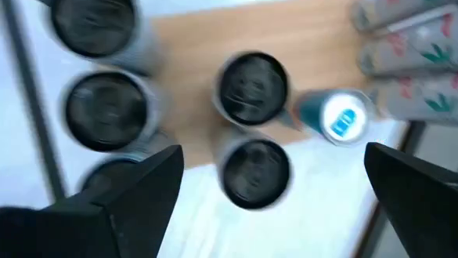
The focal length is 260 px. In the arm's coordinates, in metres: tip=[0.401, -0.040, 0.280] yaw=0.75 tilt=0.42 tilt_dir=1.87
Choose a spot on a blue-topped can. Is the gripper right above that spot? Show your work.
Blue-topped can: pixel (331, 111)
Where the gripper would land: (241, 144)
Gap right in the image ≈ 0.083 m
Gap up in the image ≈ 0.026 m
Image right, in the arm's axes = (cos(yaw), sin(yaw)) = (cos(0.75), sin(0.75)) = (0.732, 0.682)
Image up, in the arm's axes = (-sin(yaw), cos(yaw)) = (-0.682, 0.732)
Move = gap right × image right + gap up × image up = 0.083 × (0.732, 0.682) + 0.026 × (-0.682, 0.732) = (0.043, 0.076) m
Goal = tip + move = (0.401, -0.040) + (0.043, 0.076) = (0.444, 0.036) m
Distance to move = √(0.043² + 0.076²) = 0.087 m
Lined up (within 0.02 m)? 0.087 ≥ 0.02, so no
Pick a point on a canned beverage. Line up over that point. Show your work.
Canned beverage: pixel (102, 27)
Where the gripper would land: (241, 144)
Gap right in the image ≈ -0.094 m
Gap up in the image ≈ 0.078 m
Image right, in the arm's axes = (cos(yaw), sin(yaw)) = (cos(0.75), sin(0.75)) = (0.732, 0.682)
Image up, in the arm's axes = (-sin(yaw), cos(yaw)) = (-0.682, 0.732)
Move = gap right × image right + gap up × image up = -0.094 × (0.732, 0.682) + 0.078 × (-0.682, 0.732) = (-0.122, -0.007) m
Goal = tip + move = (0.401, -0.040) + (-0.122, -0.007) = (0.279, -0.047) m
Distance to move = √((-0.122)² + (-0.007)²) = 0.122 m
Lined up before the move (within 0.02 m)? 0.122 ≥ 0.02, so no
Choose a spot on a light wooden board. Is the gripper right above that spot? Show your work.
Light wooden board: pixel (298, 29)
Where the gripper would land: (241, 144)
Gap right in the image ≈ 0.102 m
Gap up in the image ≈ 0.145 m
Image right, in the arm's axes = (cos(yaw), sin(yaw)) = (cos(0.75), sin(0.75)) = (0.732, 0.682)
Image up, in the arm's axes = (-sin(yaw), cos(yaw)) = (-0.682, 0.732)
Move = gap right × image right + gap up × image up = 0.102 × (0.732, 0.682) + 0.145 × (-0.682, 0.732) = (-0.024, 0.176) m
Goal = tip + move = (0.401, -0.040) + (-0.024, 0.176) = (0.377, 0.136) m
Distance to move = √((-0.024)² + 0.176²) = 0.178 m
Lined up (within 0.02 m)? 0.178 ≥ 0.02, so no
